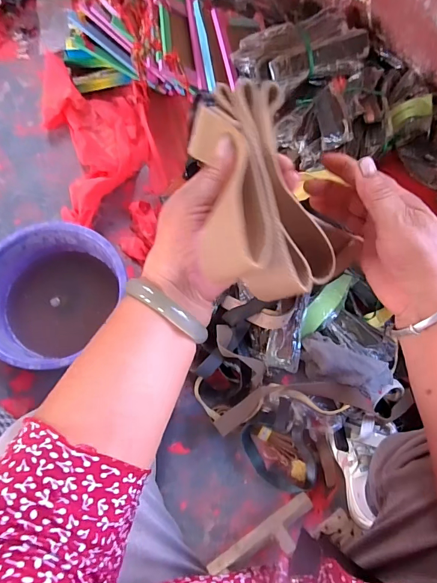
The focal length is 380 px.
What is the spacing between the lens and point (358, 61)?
0.92 m

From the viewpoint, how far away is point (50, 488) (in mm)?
238

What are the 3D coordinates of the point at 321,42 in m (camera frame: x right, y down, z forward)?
(0.234, -0.545, 0.882)

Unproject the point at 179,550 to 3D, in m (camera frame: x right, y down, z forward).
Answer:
(-0.041, 0.280, 0.390)

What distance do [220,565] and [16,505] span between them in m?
0.58

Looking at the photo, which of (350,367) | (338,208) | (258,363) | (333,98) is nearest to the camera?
(338,208)

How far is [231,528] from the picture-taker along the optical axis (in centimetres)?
70.0

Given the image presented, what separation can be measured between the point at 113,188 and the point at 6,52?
1.771 feet

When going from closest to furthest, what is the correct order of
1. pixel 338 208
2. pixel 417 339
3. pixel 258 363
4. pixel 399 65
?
pixel 417 339 < pixel 338 208 < pixel 258 363 < pixel 399 65

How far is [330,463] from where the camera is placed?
71.2 centimetres

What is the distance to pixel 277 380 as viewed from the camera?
2.288ft

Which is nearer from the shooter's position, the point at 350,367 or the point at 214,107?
the point at 214,107

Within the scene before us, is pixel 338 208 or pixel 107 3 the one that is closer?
pixel 338 208

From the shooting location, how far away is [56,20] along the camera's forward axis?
1.16 metres

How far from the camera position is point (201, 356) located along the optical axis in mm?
761

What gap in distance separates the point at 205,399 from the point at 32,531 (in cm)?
55.0

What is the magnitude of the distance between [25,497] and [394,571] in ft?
1.11

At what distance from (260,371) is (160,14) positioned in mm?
780

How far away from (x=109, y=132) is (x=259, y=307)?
634 millimetres

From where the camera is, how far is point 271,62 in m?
0.86

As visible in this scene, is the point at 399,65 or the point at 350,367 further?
the point at 399,65

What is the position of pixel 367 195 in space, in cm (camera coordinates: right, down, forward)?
(11.0, -6.9, 27.6)

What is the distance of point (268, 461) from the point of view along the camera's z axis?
0.72 meters
